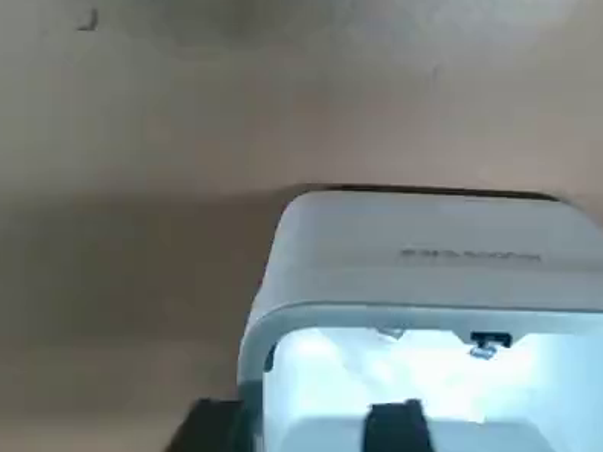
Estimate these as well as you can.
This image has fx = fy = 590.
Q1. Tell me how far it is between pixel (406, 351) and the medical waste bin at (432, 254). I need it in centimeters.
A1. 11.4 cm

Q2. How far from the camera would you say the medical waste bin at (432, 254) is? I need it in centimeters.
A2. 19.4 cm

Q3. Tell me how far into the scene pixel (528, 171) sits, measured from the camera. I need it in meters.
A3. 0.263 m

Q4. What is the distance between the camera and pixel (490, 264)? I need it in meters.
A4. 0.186 m

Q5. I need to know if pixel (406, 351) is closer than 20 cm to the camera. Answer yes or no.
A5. no

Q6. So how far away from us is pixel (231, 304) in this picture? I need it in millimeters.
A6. 298 mm

